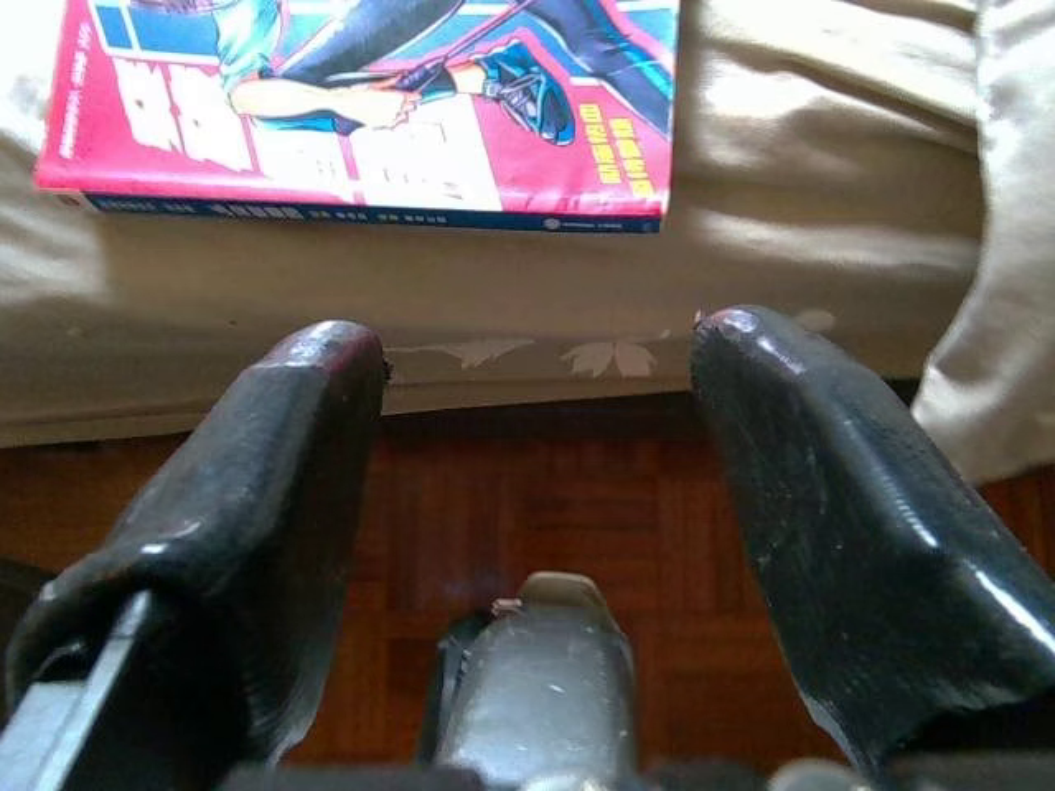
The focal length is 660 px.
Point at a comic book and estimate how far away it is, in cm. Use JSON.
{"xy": [467, 114], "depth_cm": 20.7}
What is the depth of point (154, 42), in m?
0.21
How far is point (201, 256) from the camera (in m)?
0.23
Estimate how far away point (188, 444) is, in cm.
6.3
